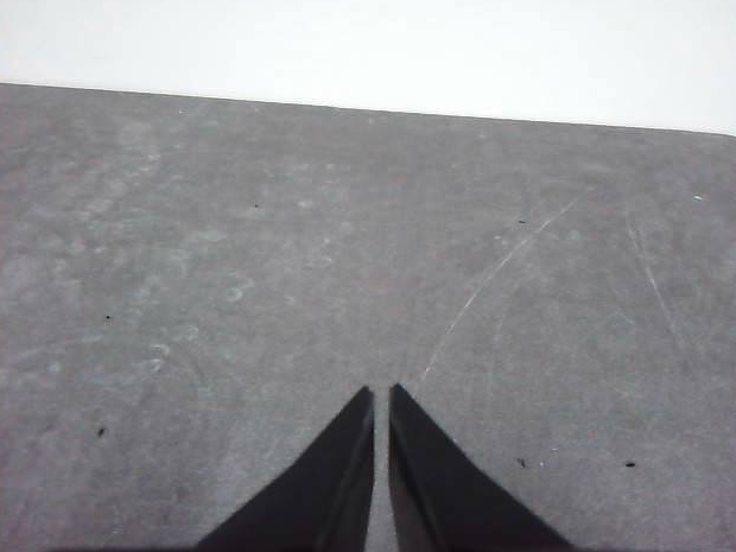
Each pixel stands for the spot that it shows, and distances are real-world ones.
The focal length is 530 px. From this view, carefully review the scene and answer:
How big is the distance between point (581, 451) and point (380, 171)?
34.1 centimetres

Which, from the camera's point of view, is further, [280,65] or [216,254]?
[280,65]

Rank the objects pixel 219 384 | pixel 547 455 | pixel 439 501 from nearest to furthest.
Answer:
pixel 439 501 < pixel 547 455 < pixel 219 384

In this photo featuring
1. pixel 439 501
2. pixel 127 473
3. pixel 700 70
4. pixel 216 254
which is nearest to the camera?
pixel 439 501

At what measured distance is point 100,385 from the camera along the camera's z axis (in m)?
0.275

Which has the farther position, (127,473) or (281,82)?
(281,82)

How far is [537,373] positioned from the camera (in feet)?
1.000

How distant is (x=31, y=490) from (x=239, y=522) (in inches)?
8.00

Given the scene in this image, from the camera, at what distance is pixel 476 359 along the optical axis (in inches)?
12.24

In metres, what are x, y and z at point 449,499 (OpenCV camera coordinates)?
(0.012, 0.032, 0.076)

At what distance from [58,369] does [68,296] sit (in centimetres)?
6.7

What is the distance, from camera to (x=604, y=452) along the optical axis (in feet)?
0.858

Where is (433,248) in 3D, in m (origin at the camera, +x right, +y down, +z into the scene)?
(0.051, -0.021, 0.412)

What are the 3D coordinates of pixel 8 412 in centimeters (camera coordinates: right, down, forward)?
(-17.0, 6.5, 25.7)

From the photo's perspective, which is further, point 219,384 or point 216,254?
point 216,254

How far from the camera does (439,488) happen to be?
0.258 ft

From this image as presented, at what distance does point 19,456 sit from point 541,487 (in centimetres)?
23.2

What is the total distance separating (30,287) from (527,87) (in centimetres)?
58.1

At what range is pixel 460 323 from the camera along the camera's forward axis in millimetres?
338

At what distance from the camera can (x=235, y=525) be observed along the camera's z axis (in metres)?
0.071

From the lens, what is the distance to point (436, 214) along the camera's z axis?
46.1 centimetres

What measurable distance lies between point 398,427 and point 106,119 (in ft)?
1.978

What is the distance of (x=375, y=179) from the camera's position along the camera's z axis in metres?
0.512
